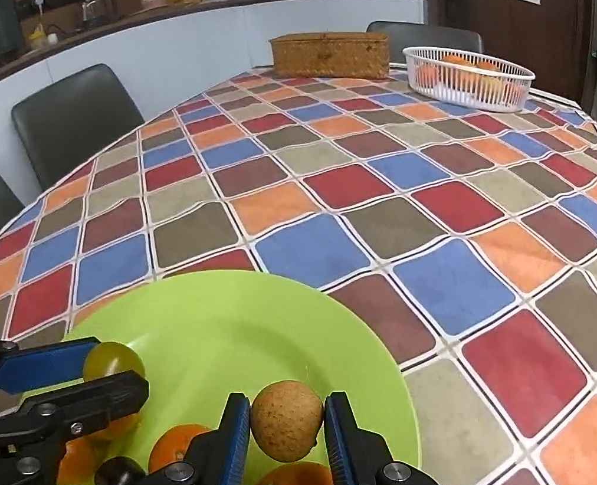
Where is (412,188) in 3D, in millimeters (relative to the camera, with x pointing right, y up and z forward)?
(106, 53, 329)

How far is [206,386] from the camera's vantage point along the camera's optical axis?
0.177 meters

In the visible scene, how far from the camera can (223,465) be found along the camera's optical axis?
0.073m

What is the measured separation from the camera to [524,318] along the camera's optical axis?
7.82 inches

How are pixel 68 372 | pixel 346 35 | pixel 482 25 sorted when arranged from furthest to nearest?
pixel 482 25 > pixel 346 35 > pixel 68 372

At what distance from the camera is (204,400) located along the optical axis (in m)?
0.170

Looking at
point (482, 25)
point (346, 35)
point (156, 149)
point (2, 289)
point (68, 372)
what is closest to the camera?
point (68, 372)

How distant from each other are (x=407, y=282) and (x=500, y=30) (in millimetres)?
2133

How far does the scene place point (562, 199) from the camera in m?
0.311

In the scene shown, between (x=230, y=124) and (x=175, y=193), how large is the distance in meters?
0.207

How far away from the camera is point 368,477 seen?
0.226 feet

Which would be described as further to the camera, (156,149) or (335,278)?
(156,149)

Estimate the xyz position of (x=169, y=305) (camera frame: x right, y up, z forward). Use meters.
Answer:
(-0.080, -0.037, 0.212)

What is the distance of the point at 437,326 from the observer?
7.93 inches

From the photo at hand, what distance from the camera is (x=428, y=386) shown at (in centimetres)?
17.1

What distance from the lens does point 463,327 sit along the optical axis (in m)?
0.199

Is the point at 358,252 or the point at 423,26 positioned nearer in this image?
the point at 358,252

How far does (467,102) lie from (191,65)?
1190mm

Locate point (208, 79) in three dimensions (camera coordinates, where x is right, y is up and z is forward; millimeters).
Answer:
(-386, 741, 1479)

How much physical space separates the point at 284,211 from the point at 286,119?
0.256m

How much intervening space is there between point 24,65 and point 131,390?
1082 millimetres

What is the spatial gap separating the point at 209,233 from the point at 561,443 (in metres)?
0.290
